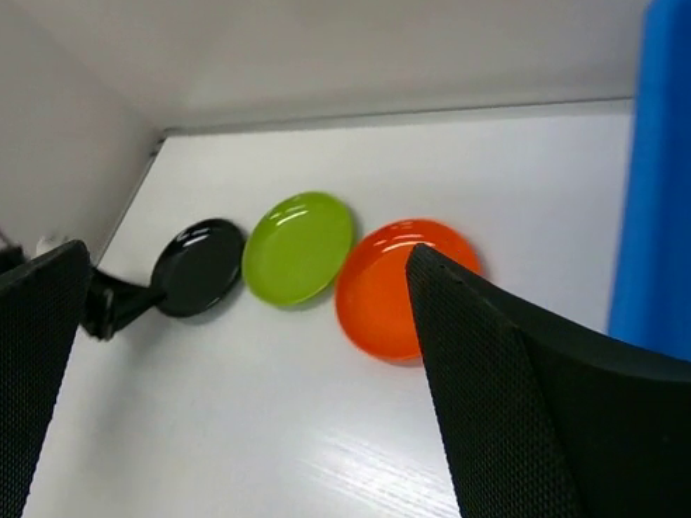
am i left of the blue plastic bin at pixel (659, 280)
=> Yes
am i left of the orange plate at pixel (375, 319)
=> Yes
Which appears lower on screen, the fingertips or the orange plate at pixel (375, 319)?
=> The orange plate at pixel (375, 319)
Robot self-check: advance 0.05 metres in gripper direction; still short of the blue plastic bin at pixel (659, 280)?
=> Yes
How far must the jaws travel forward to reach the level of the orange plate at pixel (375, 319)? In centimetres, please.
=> 17.0 centimetres
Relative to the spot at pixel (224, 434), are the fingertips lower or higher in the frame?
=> Higher
